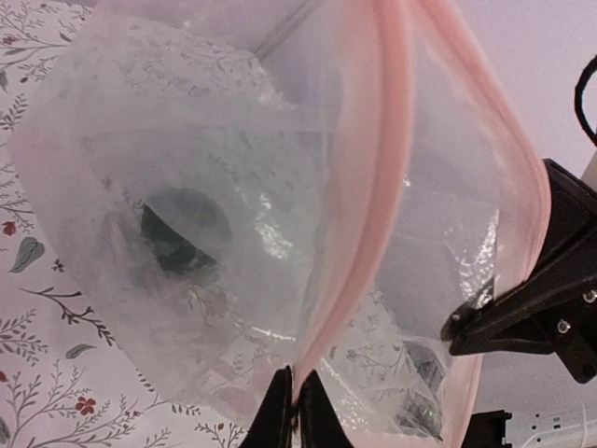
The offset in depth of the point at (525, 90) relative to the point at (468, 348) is 29 cm.
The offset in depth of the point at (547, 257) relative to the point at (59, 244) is -11 cm.
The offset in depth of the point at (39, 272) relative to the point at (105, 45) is -14 cm.
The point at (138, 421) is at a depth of 18 cm.
